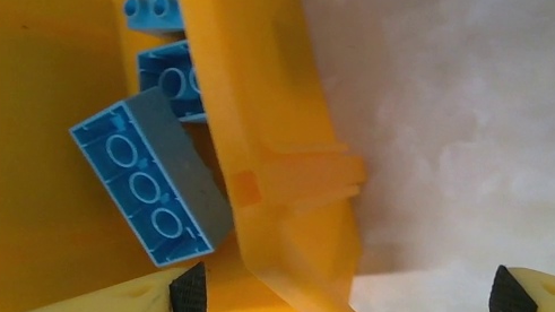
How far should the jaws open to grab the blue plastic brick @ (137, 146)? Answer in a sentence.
A gripper closing on the blue plastic brick @ (137, 146) needs an opening of about 0.034 m.
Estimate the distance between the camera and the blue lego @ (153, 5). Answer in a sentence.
The distance between the lens and the blue lego @ (153, 5) is 0.179 m.
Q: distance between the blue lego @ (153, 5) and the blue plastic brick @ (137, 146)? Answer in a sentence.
A straight line from the blue lego @ (153, 5) to the blue plastic brick @ (137, 146) would be 0.060 m long.
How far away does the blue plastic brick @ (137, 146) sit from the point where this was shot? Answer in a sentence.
The distance from the camera to the blue plastic brick @ (137, 146) is 0.160 m.
